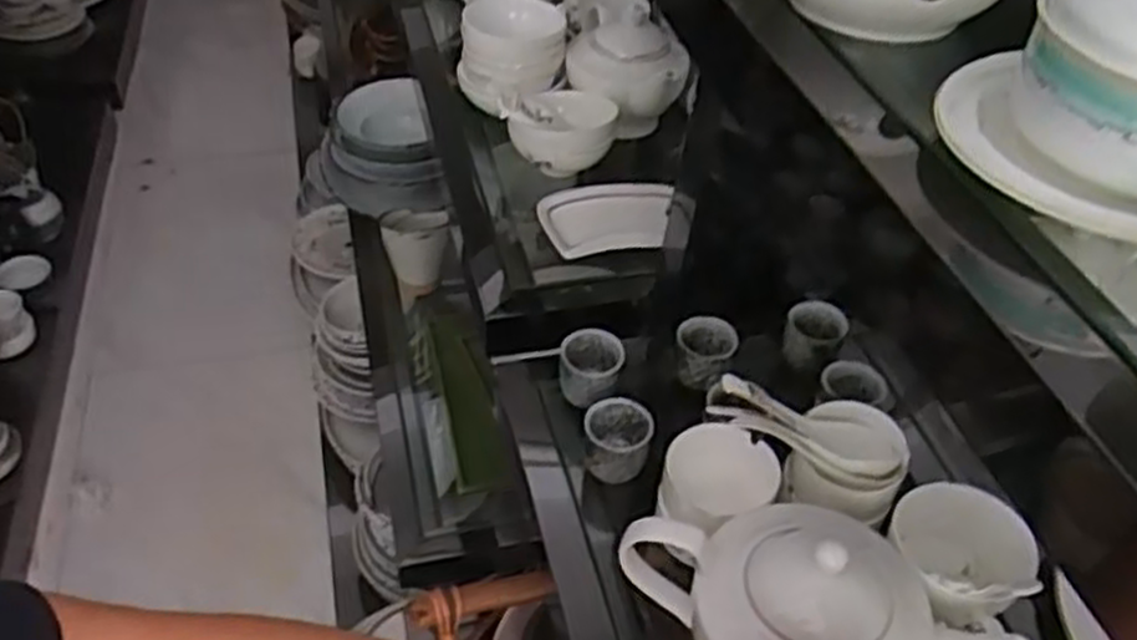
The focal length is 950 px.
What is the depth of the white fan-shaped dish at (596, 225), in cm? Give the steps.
Edges: (536, 215), (672, 197)
Actual size ≈ 13.2 cm
Size in the image = √((672 − 536)² + (215 − 197)²) = 137 px
Distance = focal length × actual size ÷ size in the image = 950 × 13.2 ÷ 137 = 91.5 cm
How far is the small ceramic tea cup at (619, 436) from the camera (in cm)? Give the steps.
Edges: (619, 397), (619, 484)
Actual size ≈ 6.3 cm
Size in the image = 484 − 397 = 87 px
Distance = focal length × actual size ÷ size in the image = 950 × 6.3 ÷ 87 = 68.8 cm
